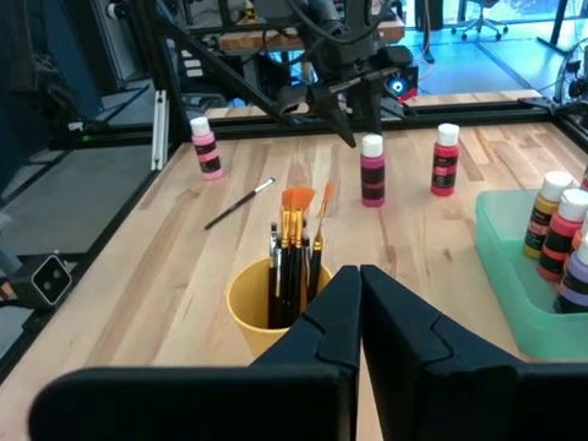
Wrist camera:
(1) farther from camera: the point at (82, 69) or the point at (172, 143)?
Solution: The point at (82, 69).
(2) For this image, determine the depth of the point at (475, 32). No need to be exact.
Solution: 443 centimetres.
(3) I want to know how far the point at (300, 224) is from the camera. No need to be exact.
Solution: 31 centimetres.
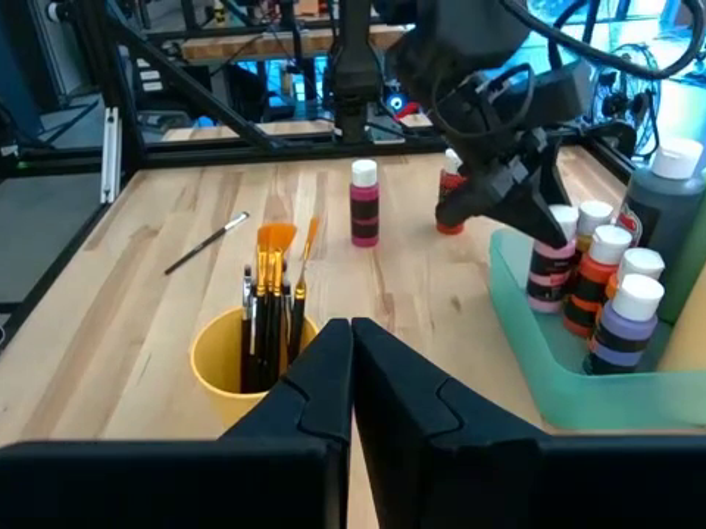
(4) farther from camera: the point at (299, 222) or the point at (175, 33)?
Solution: The point at (175, 33).
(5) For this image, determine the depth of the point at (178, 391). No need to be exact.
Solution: 39 centimetres.
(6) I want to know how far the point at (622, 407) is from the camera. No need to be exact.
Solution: 34 centimetres.
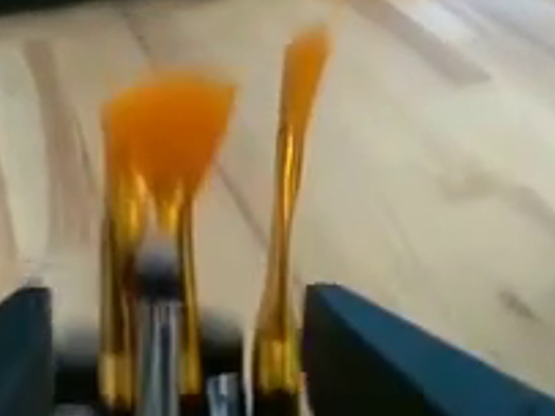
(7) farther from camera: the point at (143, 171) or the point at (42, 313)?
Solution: The point at (143, 171).
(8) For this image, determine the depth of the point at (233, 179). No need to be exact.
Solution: 41 centimetres.
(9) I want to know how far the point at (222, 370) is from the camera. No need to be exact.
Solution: 14 centimetres.
